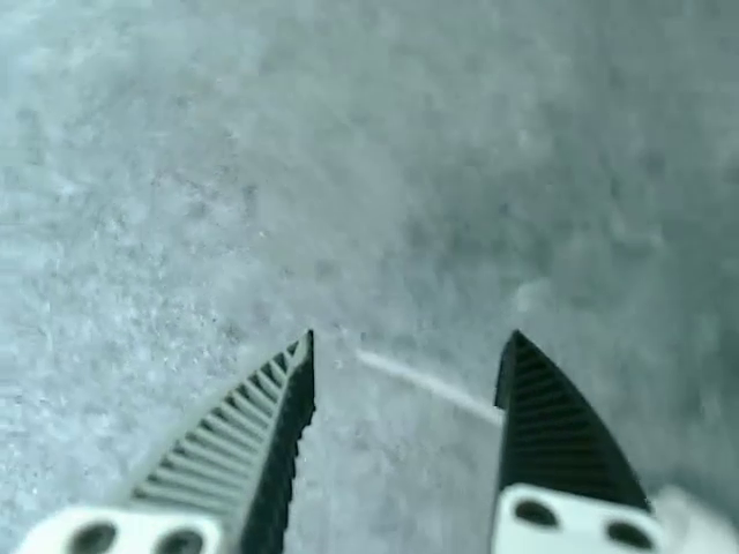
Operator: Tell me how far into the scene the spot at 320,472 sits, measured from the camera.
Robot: The depth is 20.5 cm.
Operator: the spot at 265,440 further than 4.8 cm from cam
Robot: Yes.
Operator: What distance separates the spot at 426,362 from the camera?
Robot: 19.8 cm or so.
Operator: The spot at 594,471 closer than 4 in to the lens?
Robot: Yes.
